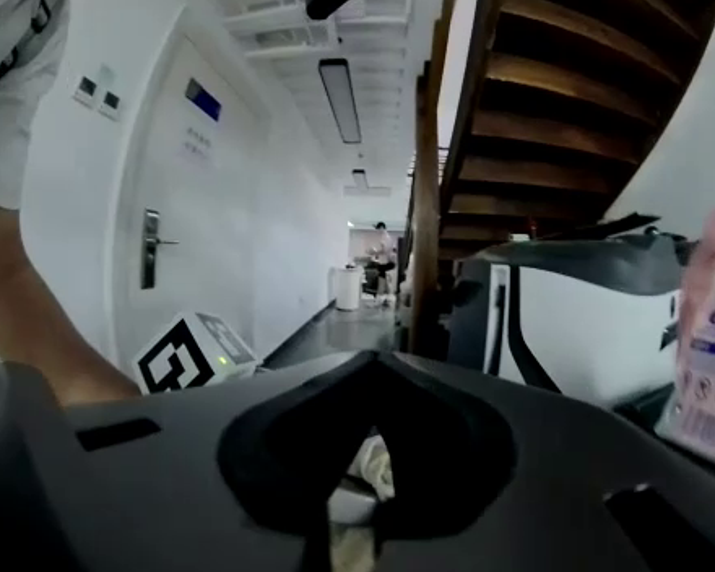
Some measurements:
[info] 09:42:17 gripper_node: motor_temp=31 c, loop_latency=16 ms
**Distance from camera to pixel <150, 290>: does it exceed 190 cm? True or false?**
False

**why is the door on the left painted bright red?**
it's actually white, not red

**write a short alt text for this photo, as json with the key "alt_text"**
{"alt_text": "view down a white hallway with a door on the left, wooden stairs on the right and a person in the background"}

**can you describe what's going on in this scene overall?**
it's a view past dark gripper parts into a white indoor hallway. there's a white door on the left, wooden stairs overhead on the right, and someone standing further back. part of a person's arm also shows at the left edge.

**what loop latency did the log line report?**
16 ms

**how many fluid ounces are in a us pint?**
16 us fluid ounces

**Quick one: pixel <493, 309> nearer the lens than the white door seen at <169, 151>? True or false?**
True

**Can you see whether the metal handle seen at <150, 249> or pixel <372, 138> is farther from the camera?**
pixel <372, 138>

